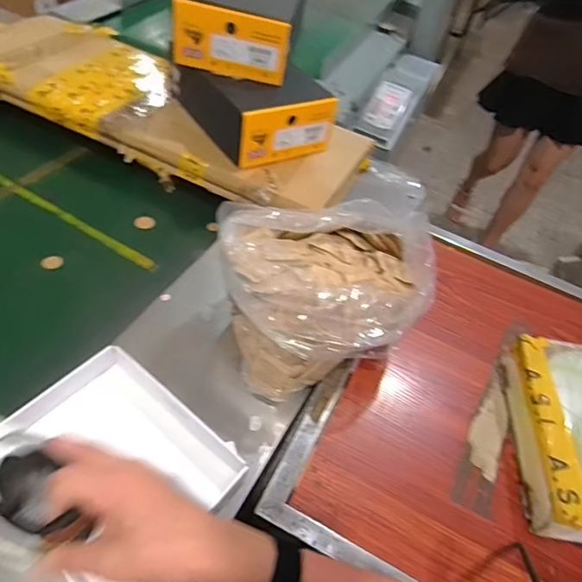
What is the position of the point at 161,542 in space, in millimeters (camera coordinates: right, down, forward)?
(-87, 170, 329)

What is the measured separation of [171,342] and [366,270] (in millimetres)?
290

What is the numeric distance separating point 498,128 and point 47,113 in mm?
1354

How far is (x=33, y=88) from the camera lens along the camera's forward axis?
96.9cm

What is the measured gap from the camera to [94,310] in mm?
817

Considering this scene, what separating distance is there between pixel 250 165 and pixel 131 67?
1.449 ft

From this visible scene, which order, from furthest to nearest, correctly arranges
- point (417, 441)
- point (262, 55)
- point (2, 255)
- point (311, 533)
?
1. point (262, 55)
2. point (2, 255)
3. point (417, 441)
4. point (311, 533)

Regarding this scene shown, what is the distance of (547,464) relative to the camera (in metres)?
0.553

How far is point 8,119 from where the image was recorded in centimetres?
113.7

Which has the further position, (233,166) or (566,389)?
(233,166)

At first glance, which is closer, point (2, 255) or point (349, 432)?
point (349, 432)

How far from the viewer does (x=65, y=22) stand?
46.68 inches

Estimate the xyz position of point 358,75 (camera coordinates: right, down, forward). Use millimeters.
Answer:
(186, -591, 1338)

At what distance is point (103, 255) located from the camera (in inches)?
32.73

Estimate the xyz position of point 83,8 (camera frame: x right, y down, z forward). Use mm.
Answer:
(-543, -739, 1274)

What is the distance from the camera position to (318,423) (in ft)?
1.998

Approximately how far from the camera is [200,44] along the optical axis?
2.850ft

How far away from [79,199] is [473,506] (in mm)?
827

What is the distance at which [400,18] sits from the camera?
1.553 meters

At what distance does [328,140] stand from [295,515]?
27.38 inches

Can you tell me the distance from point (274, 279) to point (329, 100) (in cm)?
44.2

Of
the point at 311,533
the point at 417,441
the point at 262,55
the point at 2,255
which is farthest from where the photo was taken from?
the point at 262,55
